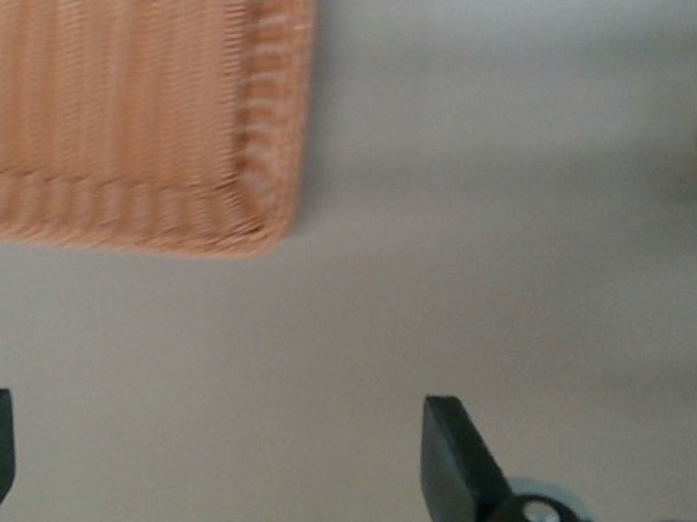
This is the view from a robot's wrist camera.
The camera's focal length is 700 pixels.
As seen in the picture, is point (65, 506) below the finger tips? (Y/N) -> Y
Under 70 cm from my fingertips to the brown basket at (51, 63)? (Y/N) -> Y
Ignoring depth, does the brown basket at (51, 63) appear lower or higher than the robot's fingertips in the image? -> higher
